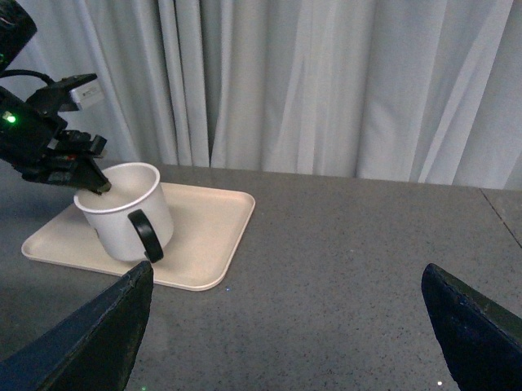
Ignoring sideways offset, the mug is ahead of the fingertips along the gripper's pointing direction by 228 millimetres.
For alignment with the mug, the direction of travel is left.
